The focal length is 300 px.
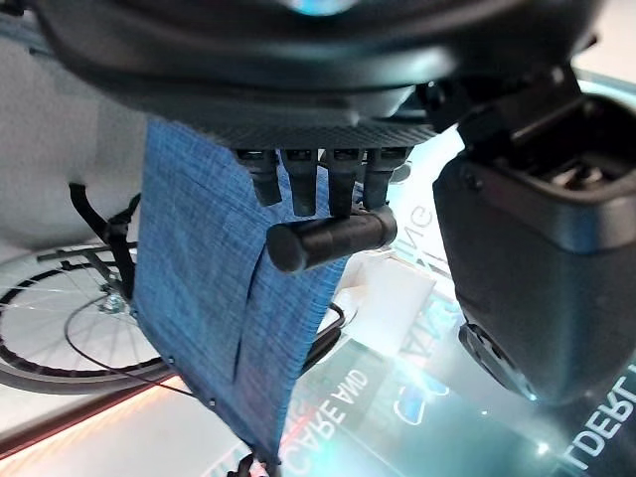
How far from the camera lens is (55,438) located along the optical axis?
99.0cm

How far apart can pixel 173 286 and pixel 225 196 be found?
21.0 centimetres

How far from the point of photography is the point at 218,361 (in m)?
0.46

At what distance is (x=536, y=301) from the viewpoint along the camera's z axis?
0.06m

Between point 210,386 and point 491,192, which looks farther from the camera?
point 210,386

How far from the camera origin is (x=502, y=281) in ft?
0.23

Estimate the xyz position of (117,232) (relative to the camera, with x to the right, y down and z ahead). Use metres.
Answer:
(-0.470, -0.035, 0.661)

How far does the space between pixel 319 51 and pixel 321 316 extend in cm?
30.3

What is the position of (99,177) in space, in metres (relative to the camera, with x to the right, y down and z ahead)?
(-0.590, -0.179, 0.767)

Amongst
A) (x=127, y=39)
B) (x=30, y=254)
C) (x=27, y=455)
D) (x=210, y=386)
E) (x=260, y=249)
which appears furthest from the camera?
(x=27, y=455)

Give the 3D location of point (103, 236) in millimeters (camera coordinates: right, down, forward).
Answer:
(-510, -26, 673)

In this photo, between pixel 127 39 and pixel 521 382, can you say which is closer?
pixel 127 39

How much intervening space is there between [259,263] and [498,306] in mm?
325

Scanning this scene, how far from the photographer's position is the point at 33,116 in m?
0.60

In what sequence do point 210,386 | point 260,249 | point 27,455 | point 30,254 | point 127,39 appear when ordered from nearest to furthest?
1. point 127,39
2. point 260,249
3. point 210,386
4. point 30,254
5. point 27,455

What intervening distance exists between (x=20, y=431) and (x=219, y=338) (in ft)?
3.30

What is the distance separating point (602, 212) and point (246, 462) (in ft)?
1.73

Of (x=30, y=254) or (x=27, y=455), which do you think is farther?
(x=27, y=455)

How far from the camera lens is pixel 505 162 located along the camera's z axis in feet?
0.20

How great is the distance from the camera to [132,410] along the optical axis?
46.71 inches

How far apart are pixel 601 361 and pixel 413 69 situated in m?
0.07

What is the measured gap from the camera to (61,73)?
1.997 ft

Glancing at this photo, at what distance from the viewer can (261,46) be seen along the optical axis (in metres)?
0.05
